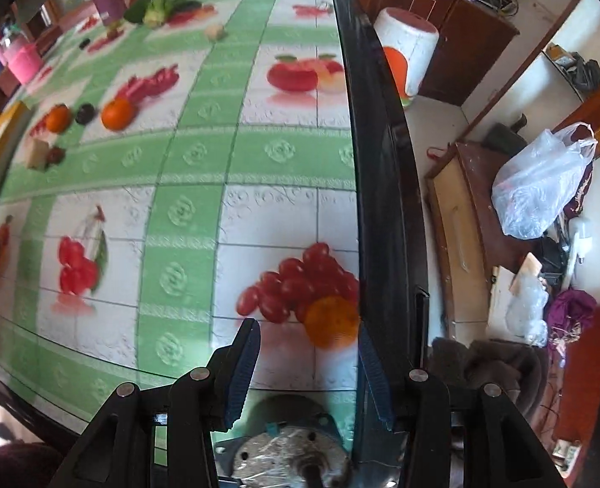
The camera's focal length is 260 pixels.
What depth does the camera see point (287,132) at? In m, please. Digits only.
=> 0.198
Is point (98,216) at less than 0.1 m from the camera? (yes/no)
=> no
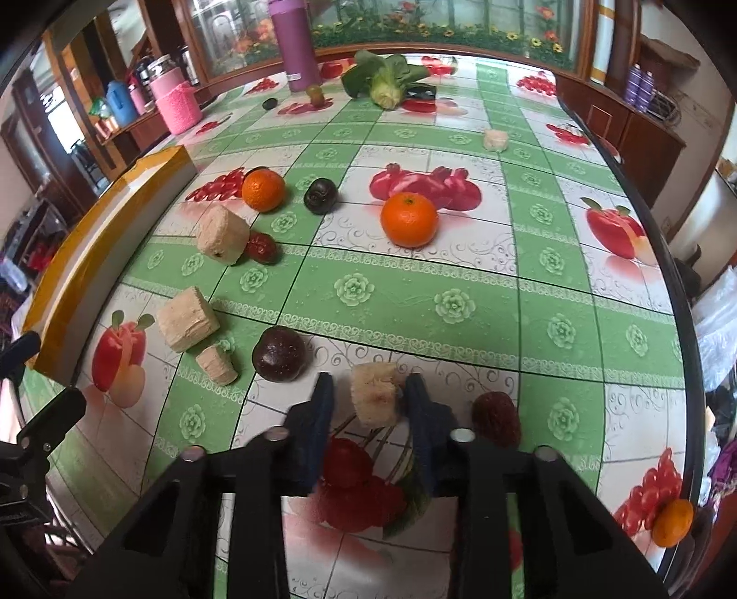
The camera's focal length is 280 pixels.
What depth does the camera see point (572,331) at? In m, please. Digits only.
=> 0.131
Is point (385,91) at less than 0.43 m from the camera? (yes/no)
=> yes
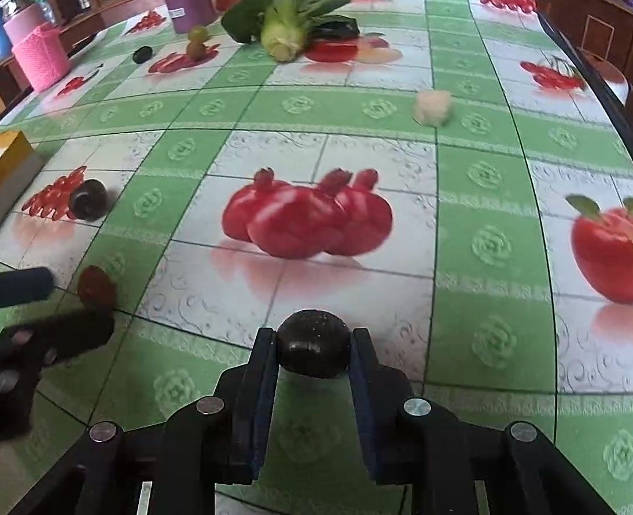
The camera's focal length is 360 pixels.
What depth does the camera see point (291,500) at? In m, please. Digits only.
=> 0.105
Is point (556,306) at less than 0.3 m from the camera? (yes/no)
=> yes
